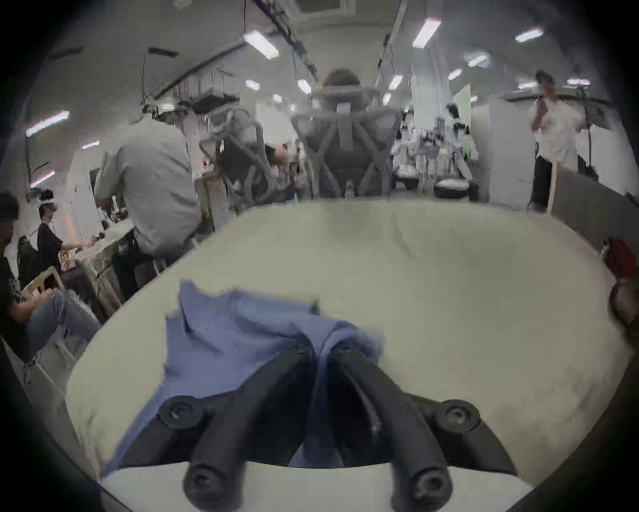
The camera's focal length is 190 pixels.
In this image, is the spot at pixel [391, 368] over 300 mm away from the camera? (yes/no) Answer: No.
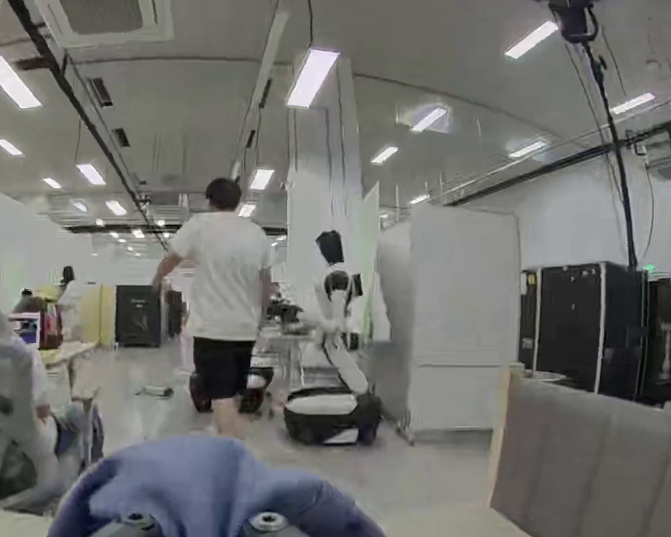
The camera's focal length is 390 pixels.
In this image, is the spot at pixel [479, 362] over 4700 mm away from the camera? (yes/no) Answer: No.
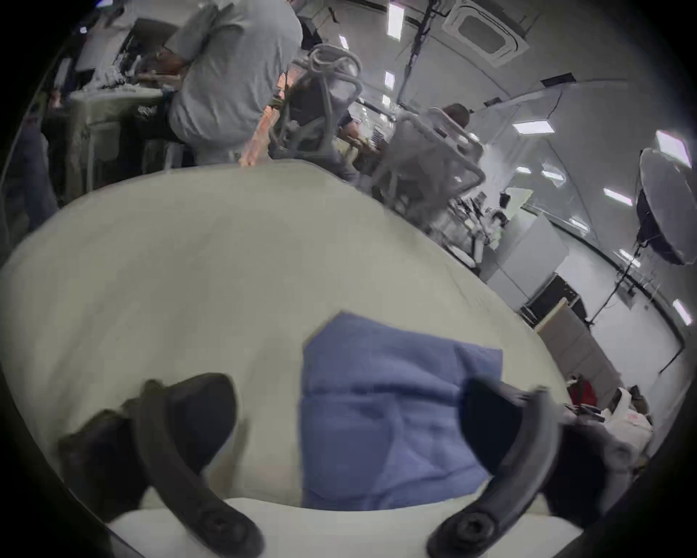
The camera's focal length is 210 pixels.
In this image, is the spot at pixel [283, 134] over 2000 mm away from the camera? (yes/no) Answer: No.
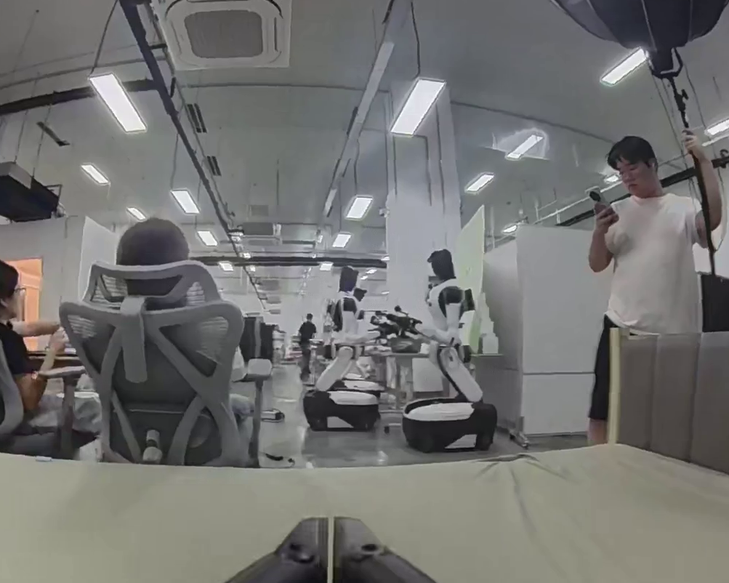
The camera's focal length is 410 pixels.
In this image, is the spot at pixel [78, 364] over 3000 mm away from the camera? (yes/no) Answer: No.
